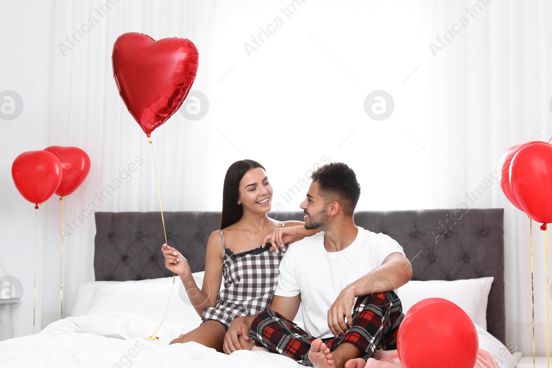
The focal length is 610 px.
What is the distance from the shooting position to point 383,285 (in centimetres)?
193

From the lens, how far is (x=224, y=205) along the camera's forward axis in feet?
8.94

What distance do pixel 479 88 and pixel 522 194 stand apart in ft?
3.75

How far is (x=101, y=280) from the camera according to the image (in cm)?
334

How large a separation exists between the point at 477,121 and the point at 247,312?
1.54 metres

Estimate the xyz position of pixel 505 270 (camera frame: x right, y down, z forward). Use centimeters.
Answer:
(113, 42, 298)

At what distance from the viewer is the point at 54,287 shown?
3.57 meters

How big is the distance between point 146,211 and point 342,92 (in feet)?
4.19

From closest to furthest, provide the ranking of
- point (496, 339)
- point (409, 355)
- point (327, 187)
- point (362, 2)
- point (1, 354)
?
point (409, 355) < point (1, 354) < point (327, 187) < point (496, 339) < point (362, 2)

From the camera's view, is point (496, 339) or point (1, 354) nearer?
point (1, 354)

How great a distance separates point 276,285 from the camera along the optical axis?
2.57 metres

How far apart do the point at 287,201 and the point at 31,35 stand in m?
1.90

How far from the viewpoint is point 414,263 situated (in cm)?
300

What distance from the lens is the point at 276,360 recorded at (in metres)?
1.86

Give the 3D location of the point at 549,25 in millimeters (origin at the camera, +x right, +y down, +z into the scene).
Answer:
(1359, -787, 3031)

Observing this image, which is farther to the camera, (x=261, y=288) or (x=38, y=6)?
(x=38, y=6)

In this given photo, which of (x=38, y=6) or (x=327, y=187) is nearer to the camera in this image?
(x=327, y=187)

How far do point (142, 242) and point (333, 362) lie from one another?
185cm

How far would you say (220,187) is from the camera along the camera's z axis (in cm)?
339

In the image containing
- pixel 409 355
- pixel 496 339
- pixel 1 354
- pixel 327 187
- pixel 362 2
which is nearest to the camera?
pixel 409 355

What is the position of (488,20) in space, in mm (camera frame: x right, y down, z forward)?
(1087, -834, 3127)

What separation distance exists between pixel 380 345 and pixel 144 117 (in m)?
1.29

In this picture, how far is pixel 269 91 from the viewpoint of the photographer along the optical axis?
11.1 feet
